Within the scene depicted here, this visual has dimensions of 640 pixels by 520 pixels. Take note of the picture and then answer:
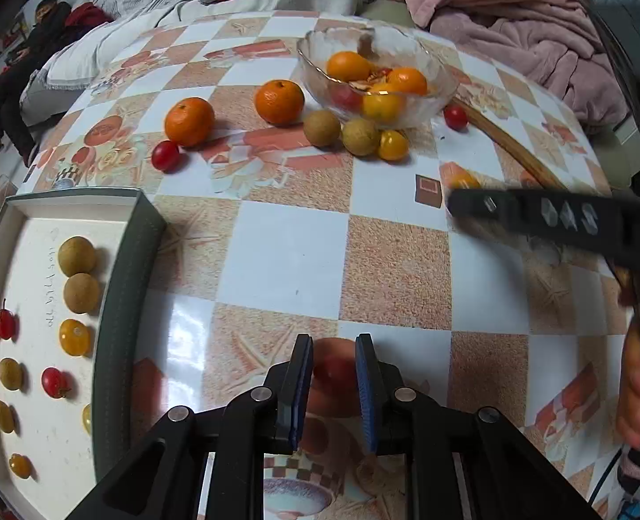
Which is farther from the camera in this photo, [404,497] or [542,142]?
[542,142]

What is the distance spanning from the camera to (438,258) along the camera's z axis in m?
0.156

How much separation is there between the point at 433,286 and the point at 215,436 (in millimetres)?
135

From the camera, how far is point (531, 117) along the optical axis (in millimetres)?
239

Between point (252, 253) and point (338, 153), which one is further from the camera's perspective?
point (338, 153)

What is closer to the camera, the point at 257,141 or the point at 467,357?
the point at 467,357

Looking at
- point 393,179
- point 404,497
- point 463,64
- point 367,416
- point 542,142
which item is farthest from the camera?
point 463,64

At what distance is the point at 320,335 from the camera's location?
0.444 feet

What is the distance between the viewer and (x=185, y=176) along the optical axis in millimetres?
167

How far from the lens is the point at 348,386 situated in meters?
0.127

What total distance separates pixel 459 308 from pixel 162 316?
17.1 cm

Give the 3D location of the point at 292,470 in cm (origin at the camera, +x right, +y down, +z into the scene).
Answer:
(-1.6, 10.6, 10.8)

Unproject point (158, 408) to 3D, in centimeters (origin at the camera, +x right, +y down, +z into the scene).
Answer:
(-8.9, 7.8, 11.3)

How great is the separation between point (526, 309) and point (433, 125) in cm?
16.8

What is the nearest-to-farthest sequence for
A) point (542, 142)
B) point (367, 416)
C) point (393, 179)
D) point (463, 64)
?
point (367, 416)
point (393, 179)
point (542, 142)
point (463, 64)

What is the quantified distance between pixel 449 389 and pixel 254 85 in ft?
0.914

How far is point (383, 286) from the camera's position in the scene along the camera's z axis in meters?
0.147

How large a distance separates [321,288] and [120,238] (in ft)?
0.446

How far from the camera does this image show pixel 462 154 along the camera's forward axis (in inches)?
7.59

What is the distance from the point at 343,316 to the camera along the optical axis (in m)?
0.140

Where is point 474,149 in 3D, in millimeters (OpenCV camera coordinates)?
(133, -98, 197)

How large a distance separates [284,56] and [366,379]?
30.1cm

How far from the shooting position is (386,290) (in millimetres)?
146
